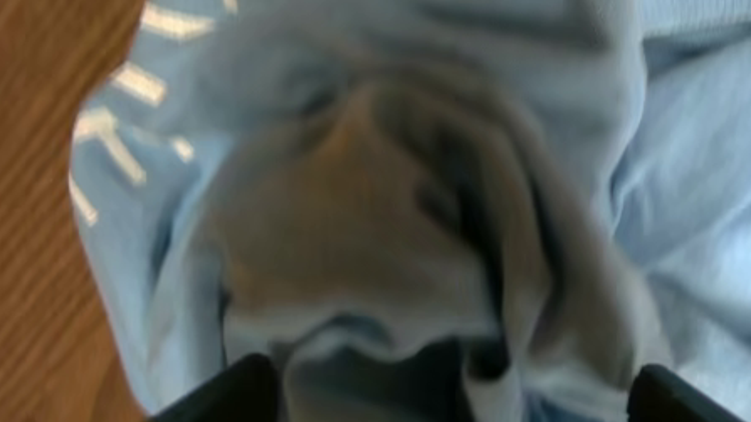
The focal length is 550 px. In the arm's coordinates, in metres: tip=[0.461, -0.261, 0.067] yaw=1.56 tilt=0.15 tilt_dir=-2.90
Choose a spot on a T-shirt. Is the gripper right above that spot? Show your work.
T-shirt: at (424, 224)
Spot straight below the gripper: (453, 350)
Error right in the picture: about -0.006 m
Error up in the picture: about 0.025 m
Picture right, in the arm's axes = (cos(yaw), sin(yaw)) = (cos(1.56), sin(1.56)) = (0.011, 1.000)
Picture up, in the arm's axes = (-sin(yaw), cos(yaw)) = (-1.000, 0.011)
Move = error right * picture right + error up * picture up = -0.006 * (0.011, 1.000) + 0.025 * (-1.000, 0.011) = (-0.025, -0.006) m
Target = tip + move = (0.461, -0.261) + (-0.025, -0.006) = (0.436, -0.267) m
Length of the move = sqrt((-0.025)^2 + (-0.006)^2) = 0.026 m
Lined up (within 0.02 m)? 0.026 >= 0.02, so no
